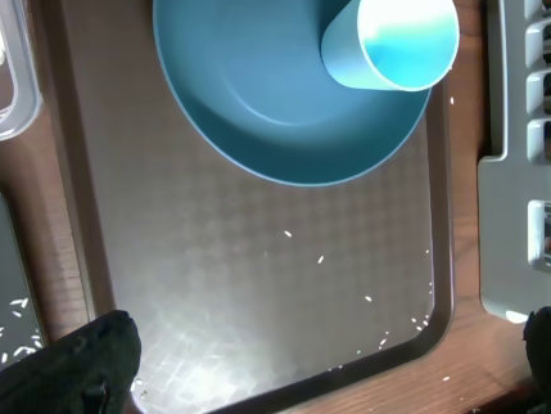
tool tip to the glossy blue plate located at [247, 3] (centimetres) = 27.0
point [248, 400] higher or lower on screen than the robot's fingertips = lower
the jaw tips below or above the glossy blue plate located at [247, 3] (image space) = below
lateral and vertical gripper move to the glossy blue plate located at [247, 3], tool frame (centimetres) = left 5.9, up 5.7
